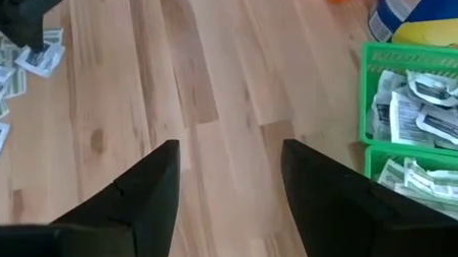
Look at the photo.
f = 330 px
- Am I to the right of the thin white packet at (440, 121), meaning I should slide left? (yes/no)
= no
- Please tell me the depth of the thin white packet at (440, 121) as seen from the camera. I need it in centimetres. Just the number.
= 33.1
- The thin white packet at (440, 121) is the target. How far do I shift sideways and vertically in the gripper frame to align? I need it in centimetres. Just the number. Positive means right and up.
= [23.0, -8.6]
